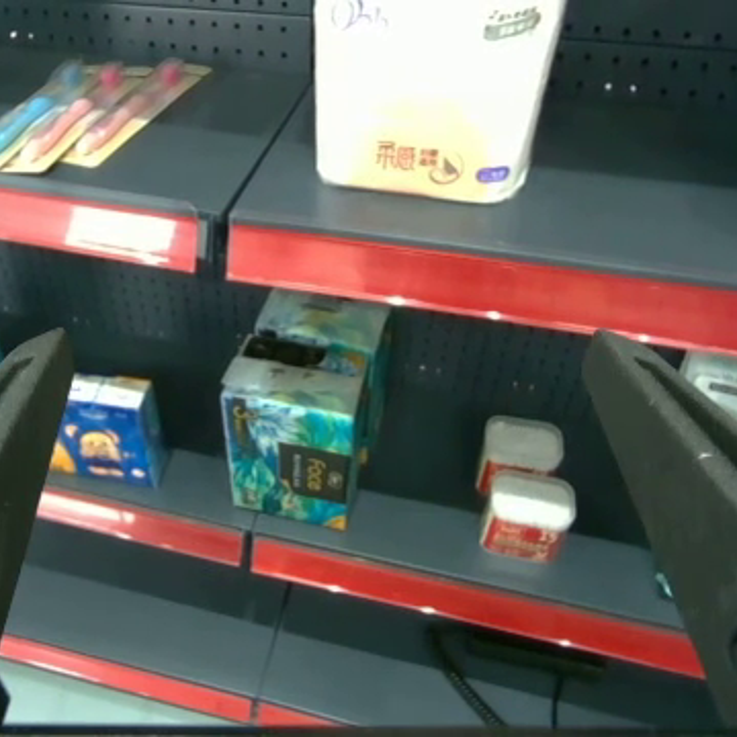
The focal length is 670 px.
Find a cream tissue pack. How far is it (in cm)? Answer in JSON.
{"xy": [430, 68], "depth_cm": 44.1}
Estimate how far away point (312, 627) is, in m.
1.019
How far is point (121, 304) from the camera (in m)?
0.880
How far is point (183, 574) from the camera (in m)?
1.076
